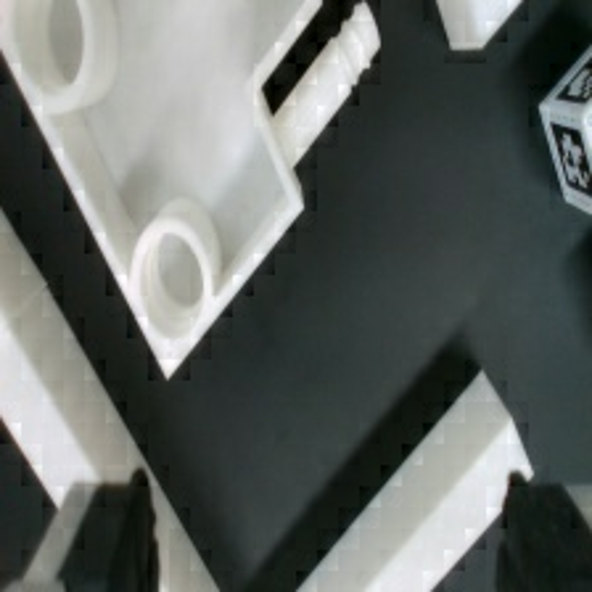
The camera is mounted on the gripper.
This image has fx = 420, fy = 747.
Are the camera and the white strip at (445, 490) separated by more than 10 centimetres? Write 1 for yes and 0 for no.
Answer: 1
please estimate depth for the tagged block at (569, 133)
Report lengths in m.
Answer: 0.174 metres
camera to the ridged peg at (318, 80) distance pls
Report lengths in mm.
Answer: 171 millimetres
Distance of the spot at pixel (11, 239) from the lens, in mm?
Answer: 185 millimetres
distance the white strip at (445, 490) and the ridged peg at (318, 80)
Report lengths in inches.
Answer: 4.6 inches
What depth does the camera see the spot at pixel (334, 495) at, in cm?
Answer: 22.1 centimetres
